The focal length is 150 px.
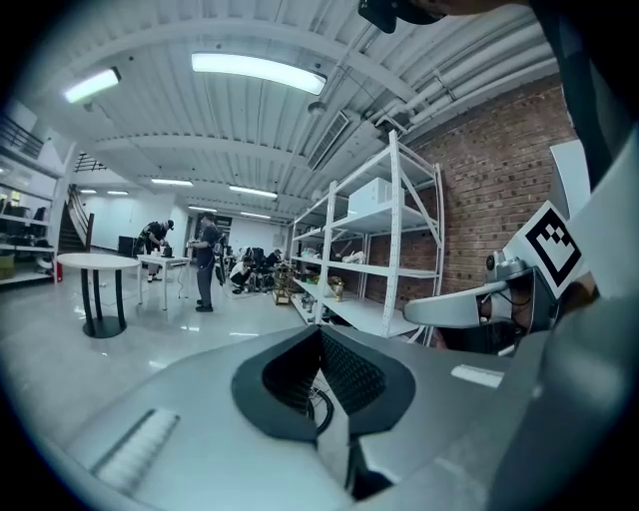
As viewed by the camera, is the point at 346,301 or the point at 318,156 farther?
the point at 318,156

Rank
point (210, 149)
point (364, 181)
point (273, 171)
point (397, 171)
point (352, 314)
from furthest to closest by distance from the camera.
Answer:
1. point (273, 171)
2. point (210, 149)
3. point (364, 181)
4. point (352, 314)
5. point (397, 171)

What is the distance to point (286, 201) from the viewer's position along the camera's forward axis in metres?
4.86

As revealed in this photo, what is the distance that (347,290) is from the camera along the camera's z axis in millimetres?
2224

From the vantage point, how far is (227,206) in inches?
191.62

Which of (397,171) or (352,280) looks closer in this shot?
(397,171)

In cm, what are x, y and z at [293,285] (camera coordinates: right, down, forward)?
(-57.5, 74.6, 329.0)

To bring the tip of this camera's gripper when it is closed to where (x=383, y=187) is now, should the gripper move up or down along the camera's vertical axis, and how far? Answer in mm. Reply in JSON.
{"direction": "up", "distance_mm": 557}

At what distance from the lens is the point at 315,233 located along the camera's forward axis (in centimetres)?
216.4

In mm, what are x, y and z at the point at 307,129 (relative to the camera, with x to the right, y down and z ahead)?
(-177, -1853, 1887)

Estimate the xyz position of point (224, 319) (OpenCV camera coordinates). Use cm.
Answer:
(-136.4, 97.3, 186.2)

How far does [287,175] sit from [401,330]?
3.63 m

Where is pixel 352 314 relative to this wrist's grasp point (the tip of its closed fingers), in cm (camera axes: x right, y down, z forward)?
(27.7, 46.8, 107.9)

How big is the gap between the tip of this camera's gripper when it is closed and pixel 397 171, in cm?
103.4

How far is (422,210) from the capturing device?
0.92 meters

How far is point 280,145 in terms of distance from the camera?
226.6 centimetres

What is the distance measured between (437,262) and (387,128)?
5.020 ft

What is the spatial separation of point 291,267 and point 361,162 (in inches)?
100.19

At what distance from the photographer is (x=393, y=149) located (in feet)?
2.75

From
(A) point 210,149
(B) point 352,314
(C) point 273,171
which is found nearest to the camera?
(B) point 352,314

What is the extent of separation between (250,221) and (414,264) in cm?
551.4

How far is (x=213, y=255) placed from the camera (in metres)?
2.08

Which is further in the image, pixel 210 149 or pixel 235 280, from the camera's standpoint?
pixel 235 280

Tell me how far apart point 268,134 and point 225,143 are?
0.78 m

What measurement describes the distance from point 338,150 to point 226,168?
272.8 centimetres

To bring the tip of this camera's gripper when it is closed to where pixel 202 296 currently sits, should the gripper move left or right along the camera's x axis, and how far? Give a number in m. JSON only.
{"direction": "left", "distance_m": 1.846}

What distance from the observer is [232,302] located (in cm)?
256.1
